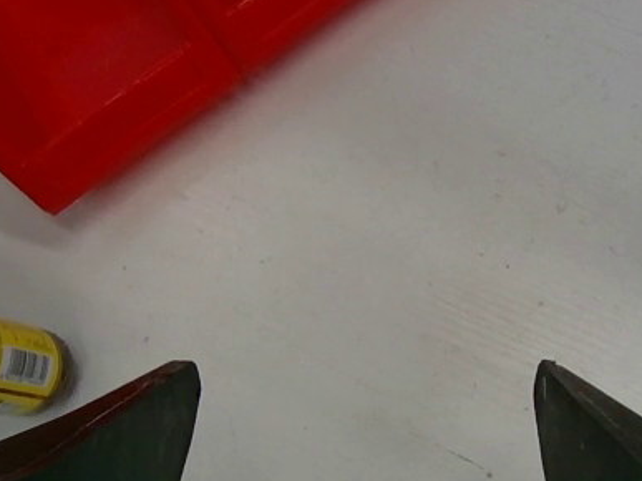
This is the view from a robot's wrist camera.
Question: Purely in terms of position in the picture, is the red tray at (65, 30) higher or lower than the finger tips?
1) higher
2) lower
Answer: 1) higher

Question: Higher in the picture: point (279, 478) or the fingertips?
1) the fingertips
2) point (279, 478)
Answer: 1) the fingertips

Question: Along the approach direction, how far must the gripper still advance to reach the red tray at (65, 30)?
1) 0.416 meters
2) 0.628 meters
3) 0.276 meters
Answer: 3) 0.276 meters

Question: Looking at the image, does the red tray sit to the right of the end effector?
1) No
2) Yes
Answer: 1) No

